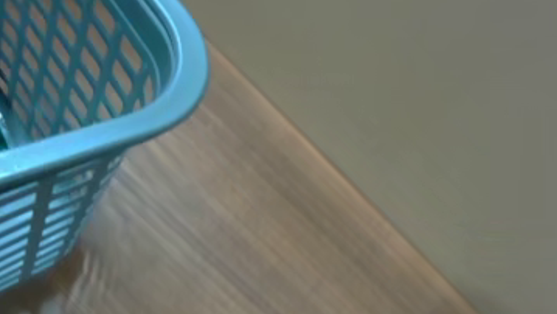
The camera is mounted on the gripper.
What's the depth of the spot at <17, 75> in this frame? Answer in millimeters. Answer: That's 463 mm.
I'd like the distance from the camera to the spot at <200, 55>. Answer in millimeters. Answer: Looks like 311 mm.
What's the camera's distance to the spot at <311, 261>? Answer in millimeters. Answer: Maybe 608 mm.
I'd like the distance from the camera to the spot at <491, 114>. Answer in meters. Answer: 0.546 m, roughly.
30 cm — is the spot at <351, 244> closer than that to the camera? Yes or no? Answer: No.
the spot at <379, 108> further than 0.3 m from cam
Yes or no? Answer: Yes.
